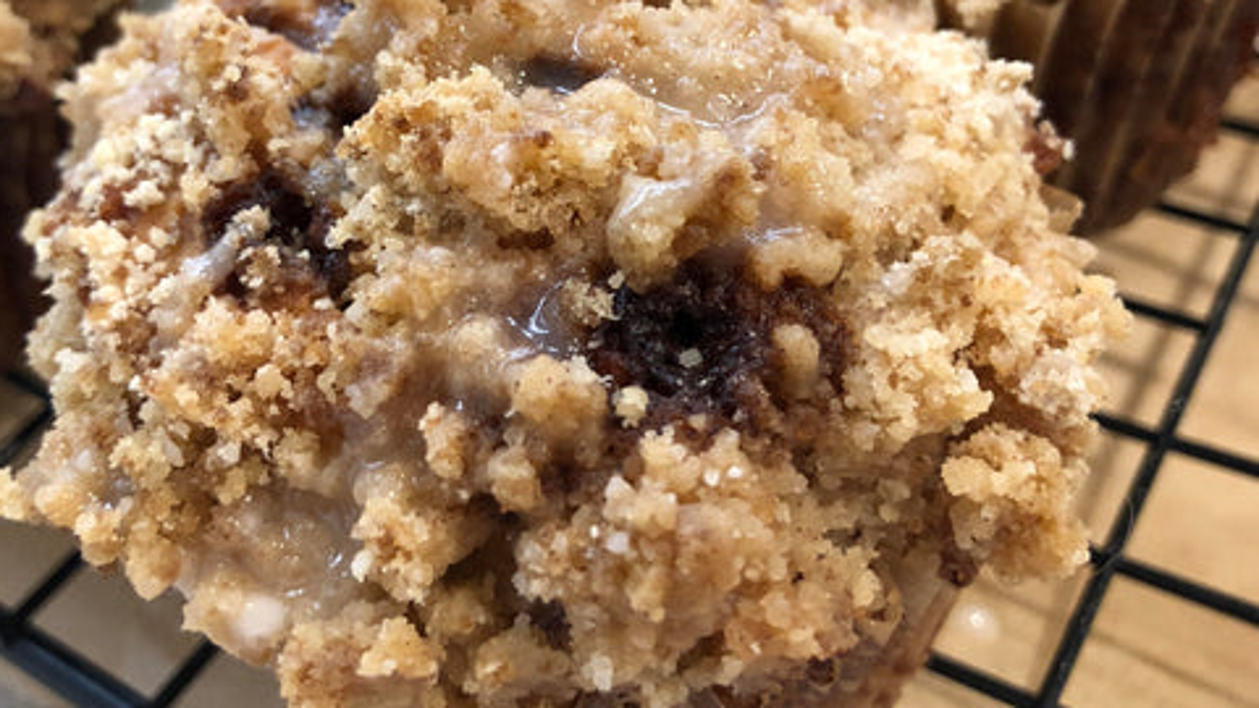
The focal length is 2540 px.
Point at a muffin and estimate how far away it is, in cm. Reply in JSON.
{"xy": [565, 339], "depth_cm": 19.5}
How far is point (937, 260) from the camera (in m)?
0.201
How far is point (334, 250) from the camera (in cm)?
20.6
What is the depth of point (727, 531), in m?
0.185
